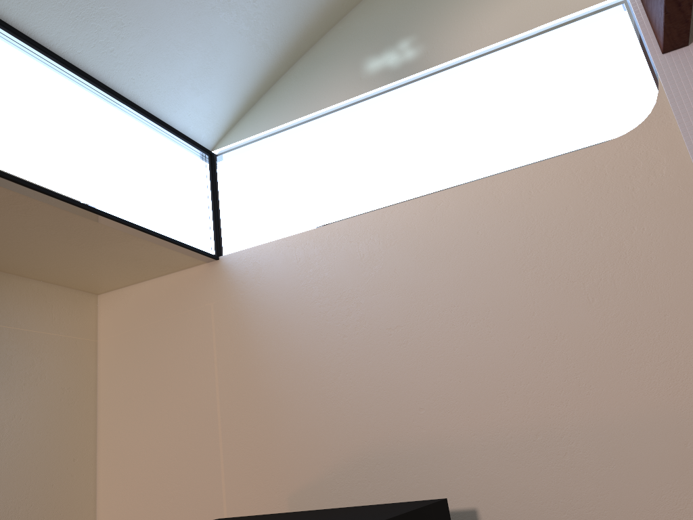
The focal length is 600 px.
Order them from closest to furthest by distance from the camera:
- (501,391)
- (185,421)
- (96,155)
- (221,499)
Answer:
(501,391), (96,155), (221,499), (185,421)

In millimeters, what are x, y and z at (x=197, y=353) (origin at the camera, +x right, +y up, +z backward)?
(-701, -326, -2828)

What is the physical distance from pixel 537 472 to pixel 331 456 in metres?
0.80

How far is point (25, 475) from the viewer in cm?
260

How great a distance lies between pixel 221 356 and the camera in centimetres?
276

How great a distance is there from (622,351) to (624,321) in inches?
4.0

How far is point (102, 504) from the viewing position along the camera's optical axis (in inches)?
113

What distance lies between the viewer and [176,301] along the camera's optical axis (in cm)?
297

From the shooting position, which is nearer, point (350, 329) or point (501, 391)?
point (501, 391)

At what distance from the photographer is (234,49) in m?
2.80

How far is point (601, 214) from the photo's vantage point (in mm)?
2176

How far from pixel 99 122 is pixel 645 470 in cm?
244

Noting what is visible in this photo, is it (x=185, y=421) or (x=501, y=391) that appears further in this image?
(x=185, y=421)

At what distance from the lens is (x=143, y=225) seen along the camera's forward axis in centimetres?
256

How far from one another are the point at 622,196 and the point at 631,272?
0.29 metres

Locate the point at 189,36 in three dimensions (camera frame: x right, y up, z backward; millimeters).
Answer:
(-689, 1082, -2627)

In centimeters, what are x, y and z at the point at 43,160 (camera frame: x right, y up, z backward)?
(-110, 45, -218)

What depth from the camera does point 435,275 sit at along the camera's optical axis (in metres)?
2.40

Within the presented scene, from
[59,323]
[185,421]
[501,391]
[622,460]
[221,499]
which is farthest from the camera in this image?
[59,323]

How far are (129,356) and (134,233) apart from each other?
796 millimetres

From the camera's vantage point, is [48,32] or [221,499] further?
[221,499]

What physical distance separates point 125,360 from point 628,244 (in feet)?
7.72

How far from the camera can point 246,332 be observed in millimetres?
2736
